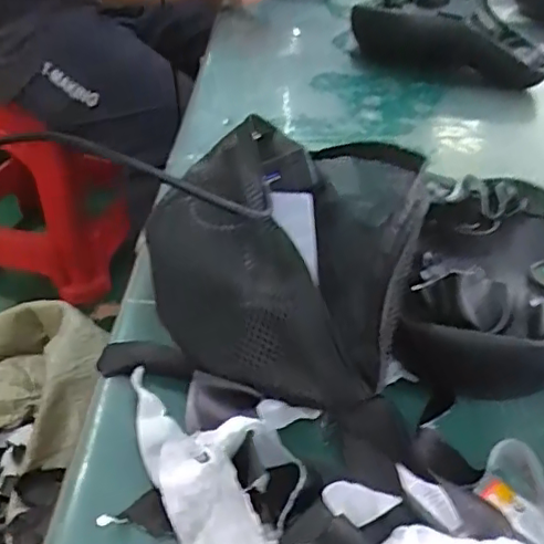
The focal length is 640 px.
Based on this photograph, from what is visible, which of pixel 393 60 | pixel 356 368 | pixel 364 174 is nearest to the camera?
pixel 356 368

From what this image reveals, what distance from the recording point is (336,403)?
37.2cm

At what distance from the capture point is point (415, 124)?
0.69 m

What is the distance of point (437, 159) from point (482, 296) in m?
0.32

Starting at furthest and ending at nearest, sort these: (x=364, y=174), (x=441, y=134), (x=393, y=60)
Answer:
(x=393, y=60)
(x=441, y=134)
(x=364, y=174)

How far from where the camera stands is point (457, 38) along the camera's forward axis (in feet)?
2.70

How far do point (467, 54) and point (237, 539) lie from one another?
2.288 feet

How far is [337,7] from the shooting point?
104.8cm

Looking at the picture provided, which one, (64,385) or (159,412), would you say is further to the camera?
(64,385)

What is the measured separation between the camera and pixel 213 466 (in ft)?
1.10

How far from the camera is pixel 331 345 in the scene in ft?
1.24

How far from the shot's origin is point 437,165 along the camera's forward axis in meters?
0.66

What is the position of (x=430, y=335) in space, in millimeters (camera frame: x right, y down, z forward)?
(92, 37, 376)

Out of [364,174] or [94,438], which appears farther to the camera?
[364,174]

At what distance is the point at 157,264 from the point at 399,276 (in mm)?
165

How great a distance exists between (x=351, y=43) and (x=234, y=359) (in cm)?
64.2

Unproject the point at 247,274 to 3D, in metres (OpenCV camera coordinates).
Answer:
(-0.016, 0.002, 0.406)

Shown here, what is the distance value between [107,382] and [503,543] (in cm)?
24.1

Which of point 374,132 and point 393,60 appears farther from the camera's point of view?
point 393,60

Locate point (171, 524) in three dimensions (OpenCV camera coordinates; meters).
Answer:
(-0.051, 0.130, 0.327)

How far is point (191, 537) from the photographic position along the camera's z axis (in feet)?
1.05

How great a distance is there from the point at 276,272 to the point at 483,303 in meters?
0.12

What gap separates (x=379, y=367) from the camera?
1.186 feet
